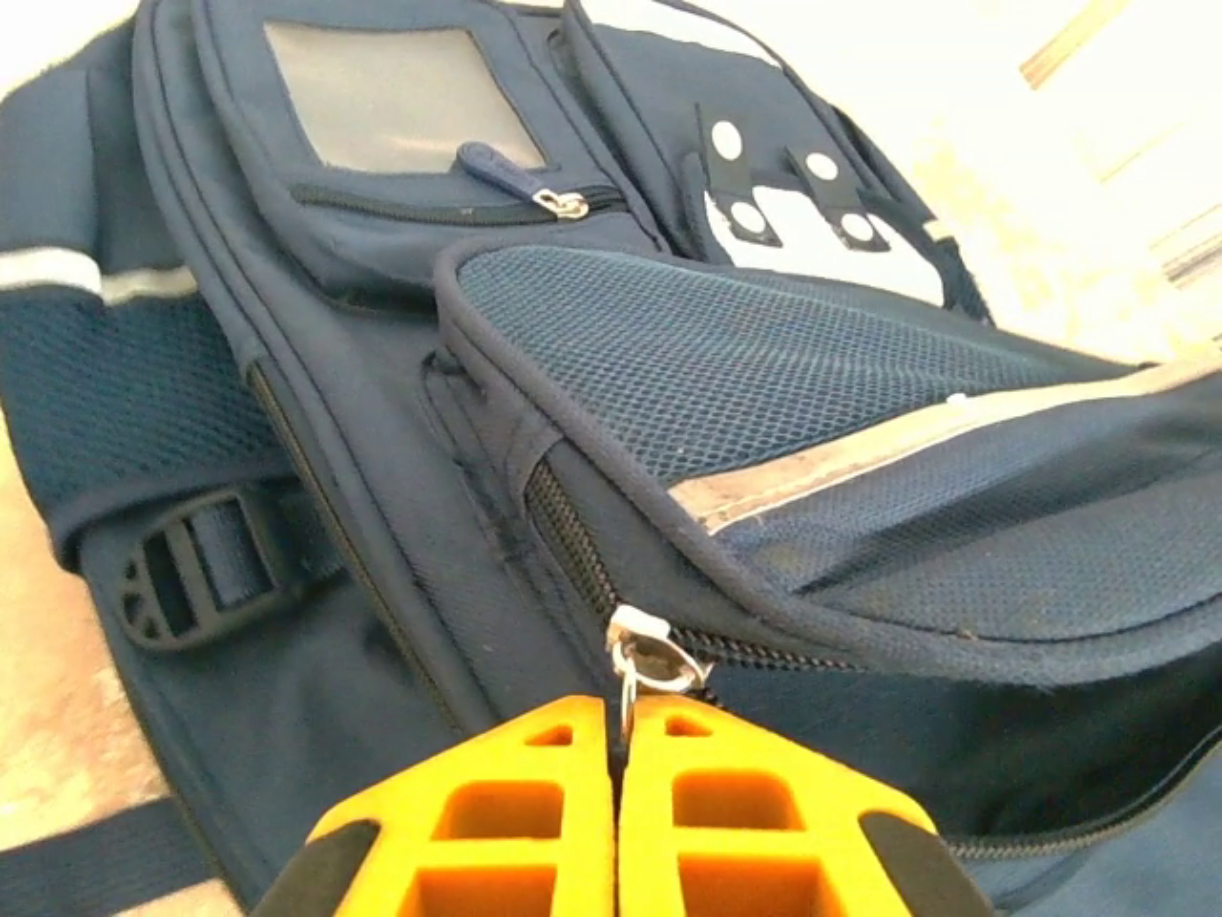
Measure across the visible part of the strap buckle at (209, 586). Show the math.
True span ≈ 3.6 cm
Edge pixels: (176, 507), (229, 632)
Span in pixels = sqrt((229 - 176)^2 + (632 - 507)^2) = 136 px
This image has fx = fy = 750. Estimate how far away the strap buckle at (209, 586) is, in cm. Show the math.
Distance = focal length * true span / span in pixels = 750 * 3.6 / 136 = 19.9 cm
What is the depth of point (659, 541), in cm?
9.8
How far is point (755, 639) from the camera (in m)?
0.09
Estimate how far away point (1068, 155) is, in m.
0.60
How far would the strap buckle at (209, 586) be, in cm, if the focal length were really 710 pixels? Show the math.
Distance = focal length * true span / span in pixels = 710 * 3.6 / 136 = 18.8 cm
